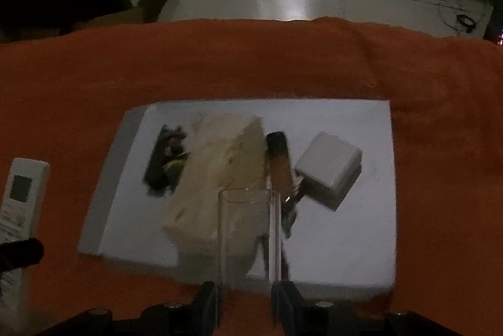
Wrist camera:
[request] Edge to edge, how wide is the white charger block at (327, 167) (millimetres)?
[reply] I'd put it at 67 mm.
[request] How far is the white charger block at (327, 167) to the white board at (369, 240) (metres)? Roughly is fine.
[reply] 0.09 m
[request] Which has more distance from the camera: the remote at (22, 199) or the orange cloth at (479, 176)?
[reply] the orange cloth
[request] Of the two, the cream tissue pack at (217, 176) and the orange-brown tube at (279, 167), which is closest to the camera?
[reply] The closer one is the cream tissue pack.
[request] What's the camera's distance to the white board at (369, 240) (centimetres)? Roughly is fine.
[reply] Its depth is about 36 cm.
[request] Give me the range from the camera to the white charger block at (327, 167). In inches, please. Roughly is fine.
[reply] That's 14 in.
